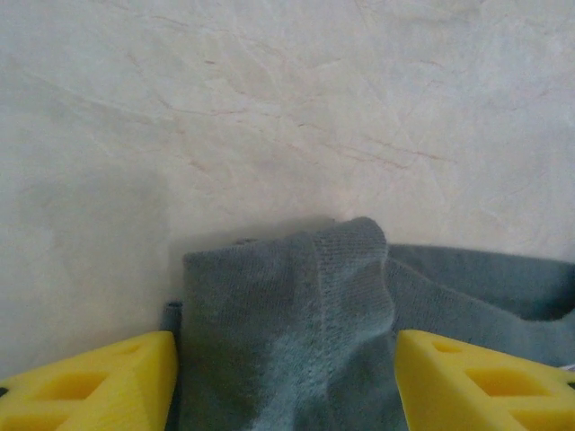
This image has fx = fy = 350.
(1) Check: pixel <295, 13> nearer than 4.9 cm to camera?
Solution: Nope.
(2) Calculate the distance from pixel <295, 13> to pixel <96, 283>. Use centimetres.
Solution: 9.7 cm.
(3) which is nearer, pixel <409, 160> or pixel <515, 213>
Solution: Pixel <409, 160>.
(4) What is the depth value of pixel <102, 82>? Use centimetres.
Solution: 8.7 cm.
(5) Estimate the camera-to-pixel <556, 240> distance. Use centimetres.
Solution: 17.1 cm.
